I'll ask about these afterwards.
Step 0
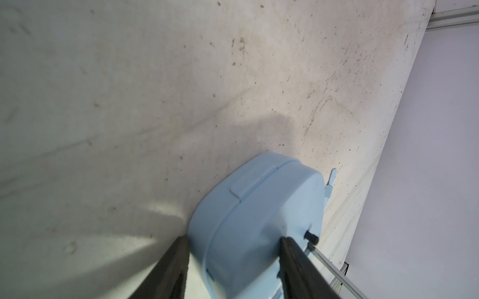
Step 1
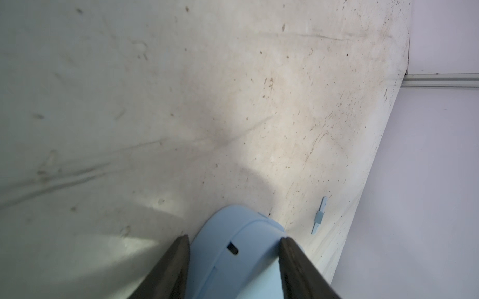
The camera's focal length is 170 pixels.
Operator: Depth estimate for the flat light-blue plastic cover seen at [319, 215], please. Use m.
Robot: I'd say 0.263 meters.
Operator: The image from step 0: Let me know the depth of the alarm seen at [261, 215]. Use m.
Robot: Its depth is about 0.082 meters.
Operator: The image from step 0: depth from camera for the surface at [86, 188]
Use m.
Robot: About 0.063 meters.
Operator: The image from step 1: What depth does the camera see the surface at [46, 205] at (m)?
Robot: 0.056 meters from the camera.
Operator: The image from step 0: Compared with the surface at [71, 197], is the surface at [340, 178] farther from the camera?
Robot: Yes
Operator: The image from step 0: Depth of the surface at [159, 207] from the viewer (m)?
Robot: Maybe 0.085 meters.
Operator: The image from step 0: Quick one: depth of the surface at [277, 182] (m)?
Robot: The camera is 0.094 meters from the surface at [277, 182].
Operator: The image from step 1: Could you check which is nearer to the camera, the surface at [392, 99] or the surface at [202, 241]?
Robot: It's the surface at [202, 241].
